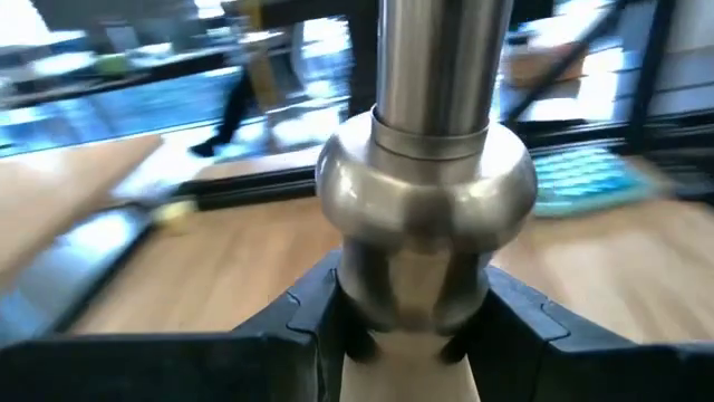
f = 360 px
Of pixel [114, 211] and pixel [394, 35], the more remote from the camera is pixel [114, 211].
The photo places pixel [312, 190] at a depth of 59 centimetres.
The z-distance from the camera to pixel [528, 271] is 37 centimetres.
